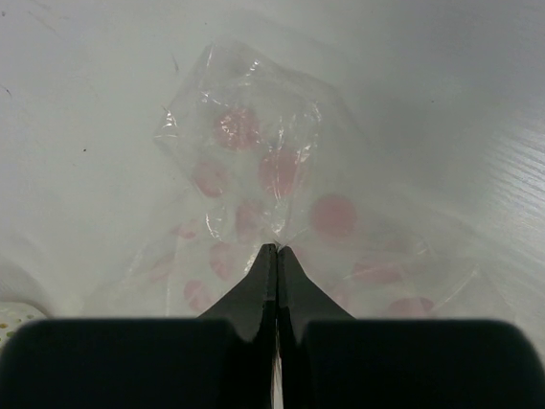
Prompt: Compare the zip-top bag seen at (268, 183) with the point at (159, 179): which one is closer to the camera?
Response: zip-top bag seen at (268, 183)

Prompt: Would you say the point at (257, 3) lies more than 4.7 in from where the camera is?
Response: Yes

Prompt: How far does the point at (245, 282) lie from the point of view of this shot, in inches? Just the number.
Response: 4.1

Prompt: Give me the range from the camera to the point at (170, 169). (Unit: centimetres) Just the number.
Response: 25.3

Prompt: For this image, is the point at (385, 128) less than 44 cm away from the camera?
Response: Yes

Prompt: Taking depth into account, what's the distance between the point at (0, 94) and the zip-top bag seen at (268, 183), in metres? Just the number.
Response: 0.272

